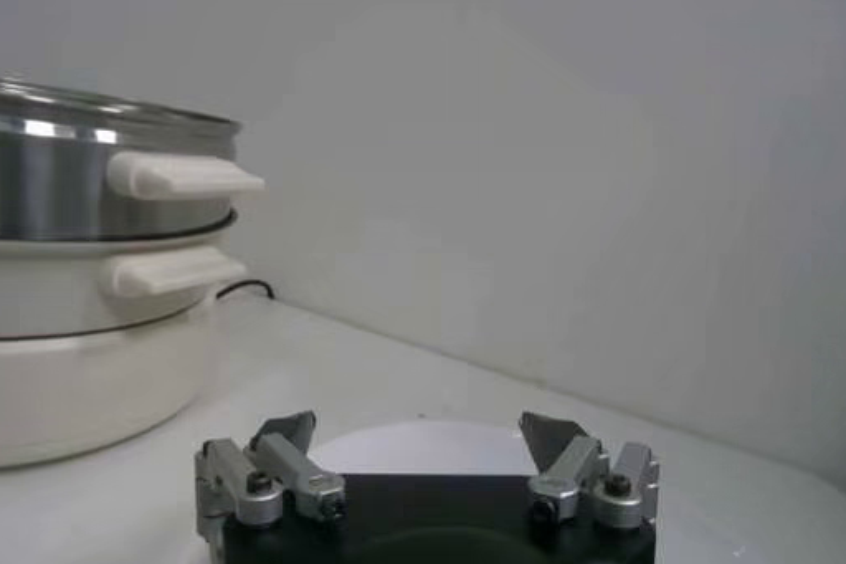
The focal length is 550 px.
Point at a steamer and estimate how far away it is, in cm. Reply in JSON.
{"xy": [10, 162], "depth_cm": 27.2}
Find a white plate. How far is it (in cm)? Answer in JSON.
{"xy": [405, 444], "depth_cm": 39.5}
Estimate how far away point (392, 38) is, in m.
0.600
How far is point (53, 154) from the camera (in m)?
0.281
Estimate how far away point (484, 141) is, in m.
0.576
